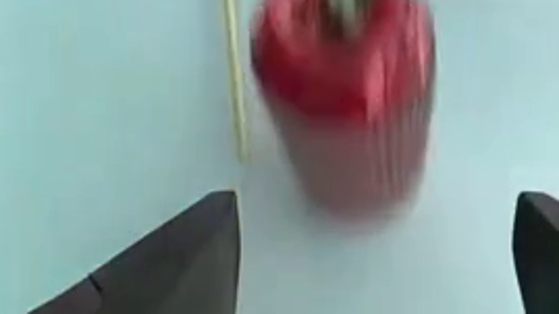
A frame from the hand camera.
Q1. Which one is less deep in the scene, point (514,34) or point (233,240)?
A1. point (233,240)

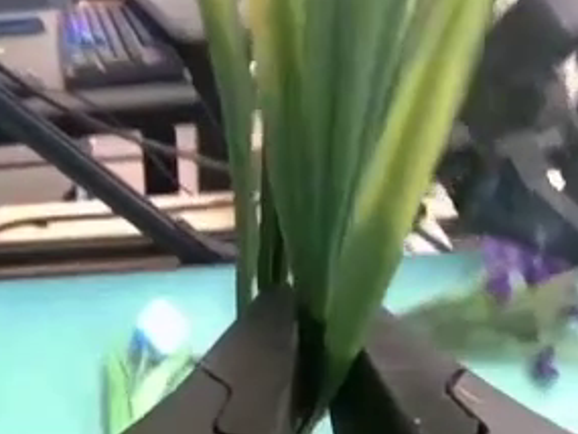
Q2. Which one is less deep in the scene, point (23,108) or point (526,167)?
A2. point (526,167)

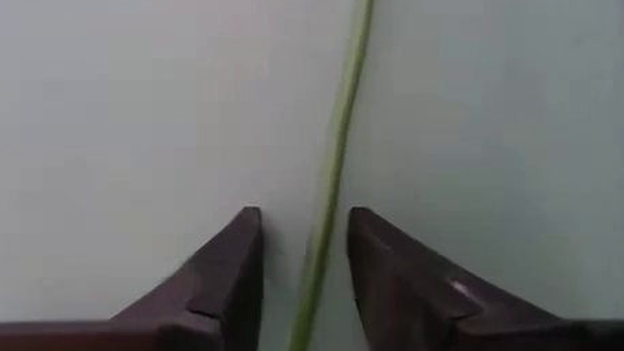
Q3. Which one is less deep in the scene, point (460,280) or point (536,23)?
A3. point (460,280)

